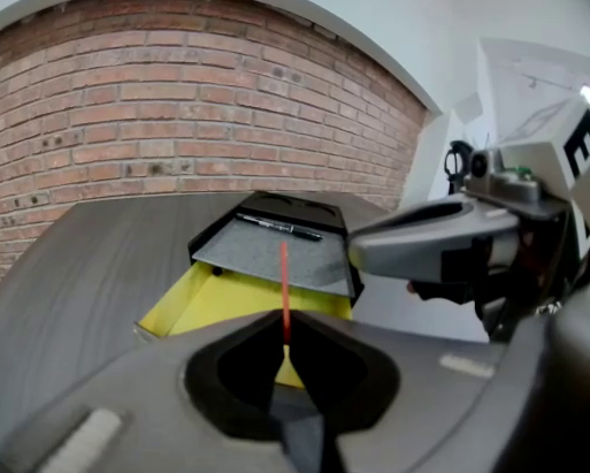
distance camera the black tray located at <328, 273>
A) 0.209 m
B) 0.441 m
A
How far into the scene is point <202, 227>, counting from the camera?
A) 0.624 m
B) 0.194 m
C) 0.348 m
C
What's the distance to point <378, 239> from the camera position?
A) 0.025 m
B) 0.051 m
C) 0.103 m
C
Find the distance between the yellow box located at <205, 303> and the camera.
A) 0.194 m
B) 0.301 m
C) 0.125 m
A
